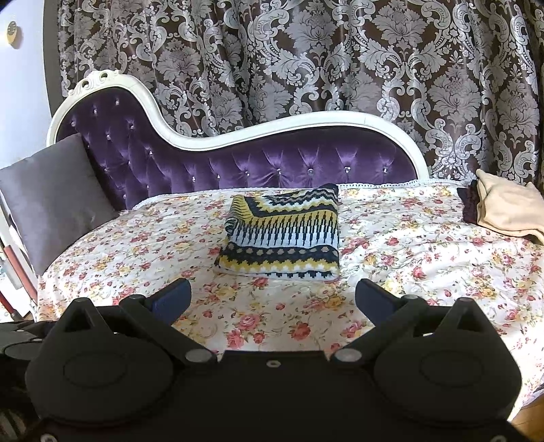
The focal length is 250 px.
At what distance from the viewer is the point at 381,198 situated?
54.8 centimetres

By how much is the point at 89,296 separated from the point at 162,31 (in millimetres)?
743

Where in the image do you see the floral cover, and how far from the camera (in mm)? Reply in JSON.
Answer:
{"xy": [408, 258], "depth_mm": 347}

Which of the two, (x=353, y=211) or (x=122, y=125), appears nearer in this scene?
(x=353, y=211)

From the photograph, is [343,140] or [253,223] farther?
[343,140]

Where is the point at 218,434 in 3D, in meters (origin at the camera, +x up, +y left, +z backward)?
(-0.038, 0.010, -0.033)

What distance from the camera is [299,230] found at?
0.404 meters

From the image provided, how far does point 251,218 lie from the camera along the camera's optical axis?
45.3 cm

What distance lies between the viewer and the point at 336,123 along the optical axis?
0.592m

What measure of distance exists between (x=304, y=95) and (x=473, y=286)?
56.0 centimetres

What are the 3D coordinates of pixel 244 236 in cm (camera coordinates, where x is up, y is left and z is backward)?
(-2.1, 4.9, -41.4)

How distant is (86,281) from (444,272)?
0.667 metres

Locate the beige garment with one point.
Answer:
(506,210)

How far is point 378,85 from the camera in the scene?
522mm

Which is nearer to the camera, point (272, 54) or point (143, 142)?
point (272, 54)

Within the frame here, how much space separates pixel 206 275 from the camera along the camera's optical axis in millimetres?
399

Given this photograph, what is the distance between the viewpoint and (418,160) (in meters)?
0.571

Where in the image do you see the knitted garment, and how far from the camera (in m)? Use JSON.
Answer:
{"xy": [285, 234], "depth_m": 0.404}

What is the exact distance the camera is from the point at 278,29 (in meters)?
0.469

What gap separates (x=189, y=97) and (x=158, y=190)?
32.4 cm
